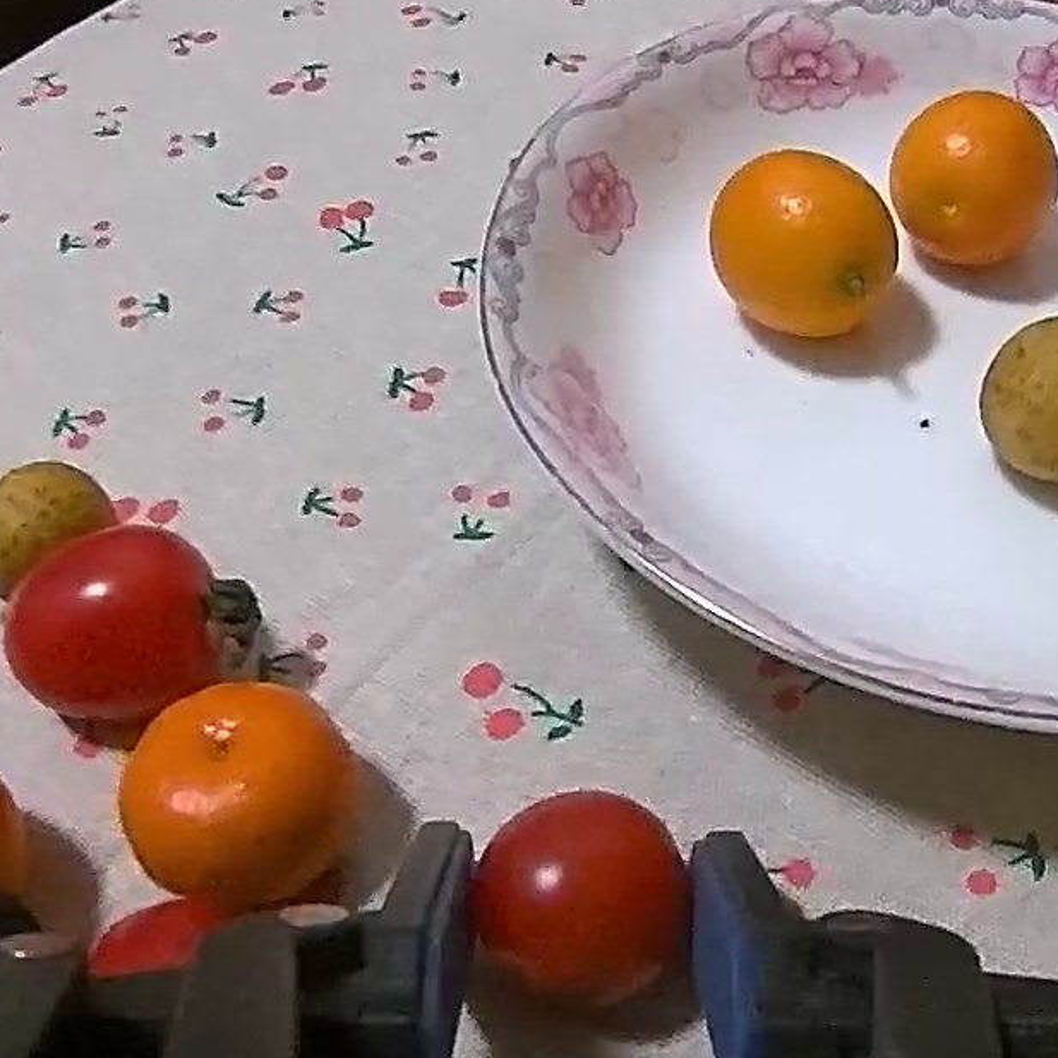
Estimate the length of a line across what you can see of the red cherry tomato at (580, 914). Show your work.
Real span ≈ 2.4 cm
Endpoints: (580, 793), (580, 1003)
Span in pixels = 1003 − 793 = 210 px
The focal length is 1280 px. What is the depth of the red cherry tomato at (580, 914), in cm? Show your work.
Depth = focal length × real span / span in pixels = 1280 × 2.4 / 210 = 14.6 cm
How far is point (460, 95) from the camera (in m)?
0.302
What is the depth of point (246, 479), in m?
0.228
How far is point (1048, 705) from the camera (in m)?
0.150
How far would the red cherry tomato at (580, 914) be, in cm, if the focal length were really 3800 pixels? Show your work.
Depth = focal length × real span / span in pixels = 3800 × 2.4 / 210 = 43.4 cm
